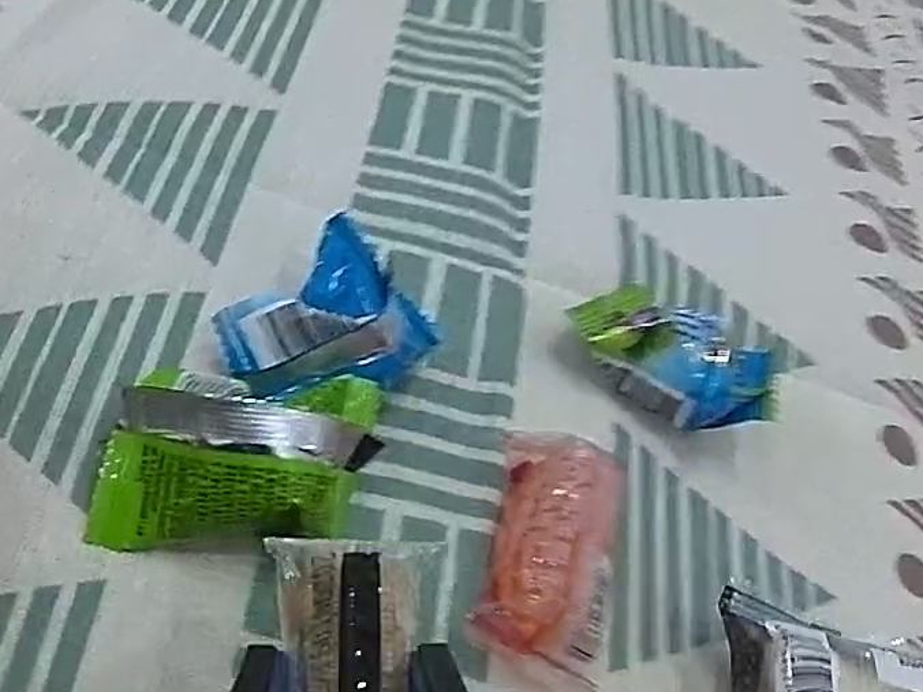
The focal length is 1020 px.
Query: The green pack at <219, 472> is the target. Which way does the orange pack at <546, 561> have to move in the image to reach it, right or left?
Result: Left.
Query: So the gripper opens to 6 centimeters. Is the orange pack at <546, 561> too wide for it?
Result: No.
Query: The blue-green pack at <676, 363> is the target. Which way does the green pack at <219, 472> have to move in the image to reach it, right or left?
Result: Right.
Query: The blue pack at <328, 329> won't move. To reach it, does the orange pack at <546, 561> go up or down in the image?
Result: Up.
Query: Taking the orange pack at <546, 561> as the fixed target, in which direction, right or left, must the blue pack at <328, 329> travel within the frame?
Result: Right.
